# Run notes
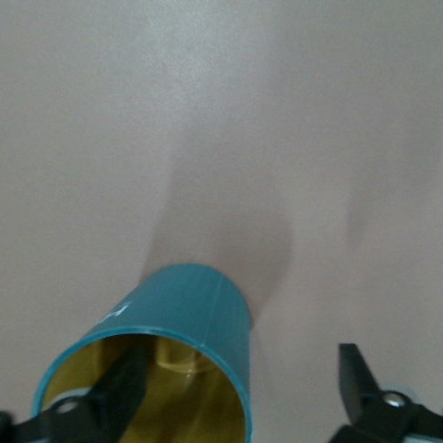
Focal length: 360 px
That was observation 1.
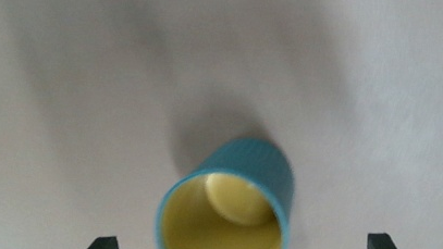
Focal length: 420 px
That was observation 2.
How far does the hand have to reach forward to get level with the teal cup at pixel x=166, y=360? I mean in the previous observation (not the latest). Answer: Around 58 millimetres.
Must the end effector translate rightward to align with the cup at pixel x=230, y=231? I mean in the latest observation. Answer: No.
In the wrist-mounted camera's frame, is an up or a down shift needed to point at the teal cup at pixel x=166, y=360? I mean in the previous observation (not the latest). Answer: Down.
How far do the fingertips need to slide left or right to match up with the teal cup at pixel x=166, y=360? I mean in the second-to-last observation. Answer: Left by 51 millimetres.
